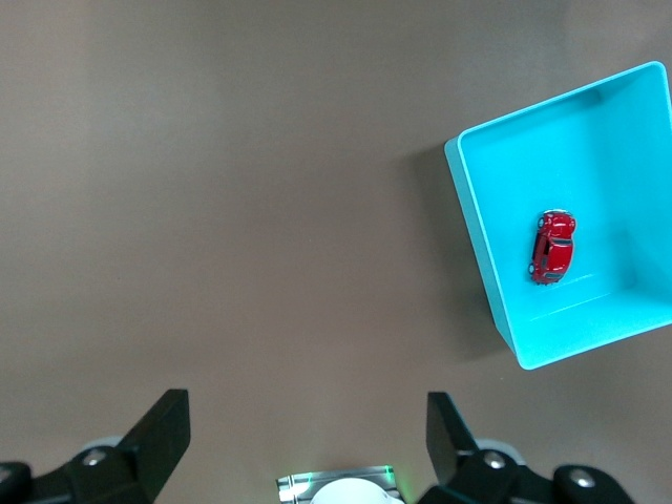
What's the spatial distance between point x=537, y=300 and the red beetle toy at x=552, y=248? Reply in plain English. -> Somewhere around 89 mm.
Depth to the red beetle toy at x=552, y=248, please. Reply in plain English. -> I'd say 533 mm.
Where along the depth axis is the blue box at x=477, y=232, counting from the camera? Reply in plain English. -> It's about 512 mm away.
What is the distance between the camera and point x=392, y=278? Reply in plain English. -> Estimated at 575 mm.
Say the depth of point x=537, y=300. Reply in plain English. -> Point x=537, y=300 sits about 581 mm away.
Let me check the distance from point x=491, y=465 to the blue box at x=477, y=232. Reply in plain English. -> I get 439 mm.
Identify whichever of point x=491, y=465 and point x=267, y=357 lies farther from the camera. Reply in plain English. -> My answer is point x=267, y=357.
